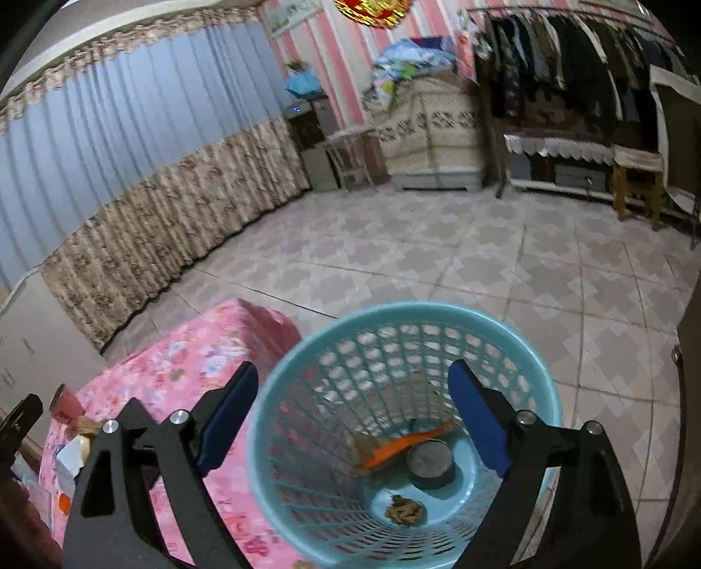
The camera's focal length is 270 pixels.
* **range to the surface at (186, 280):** 7 feet
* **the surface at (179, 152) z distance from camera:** 6 feet
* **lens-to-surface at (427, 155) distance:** 6 feet
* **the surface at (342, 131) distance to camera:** 8 feet
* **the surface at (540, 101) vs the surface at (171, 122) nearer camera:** the surface at (540, 101)
